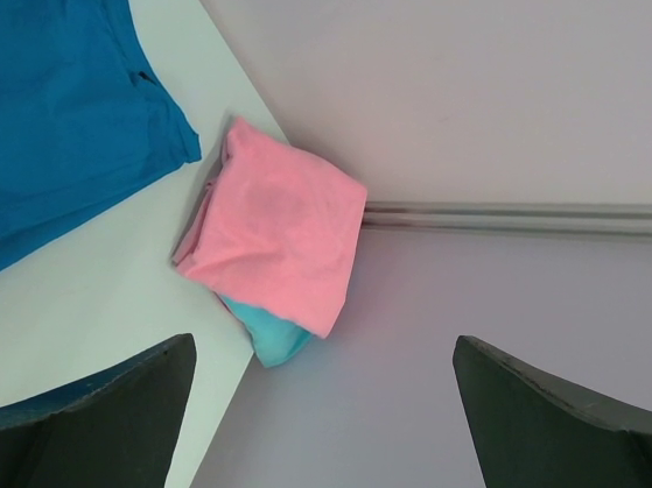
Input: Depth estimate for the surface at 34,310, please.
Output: roughly 37.2cm
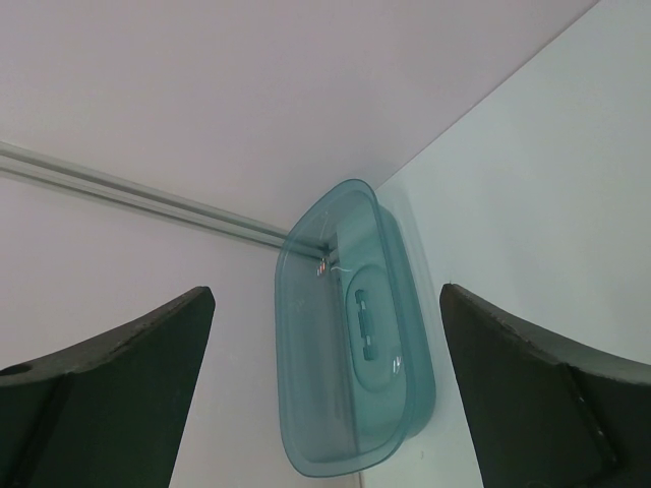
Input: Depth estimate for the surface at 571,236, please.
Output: roughly 36.2cm
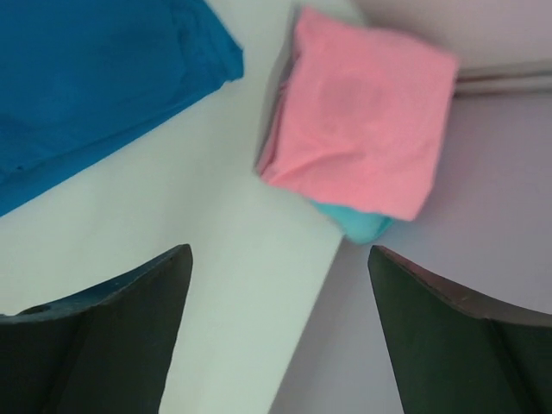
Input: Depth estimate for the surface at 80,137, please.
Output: roughly 26.8cm
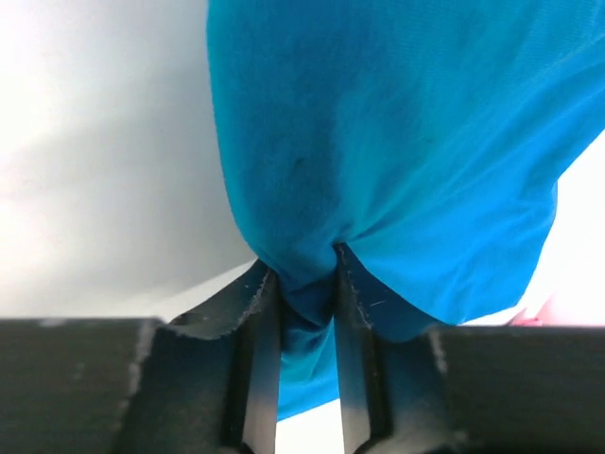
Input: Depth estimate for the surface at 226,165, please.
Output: roughly 11.3cm
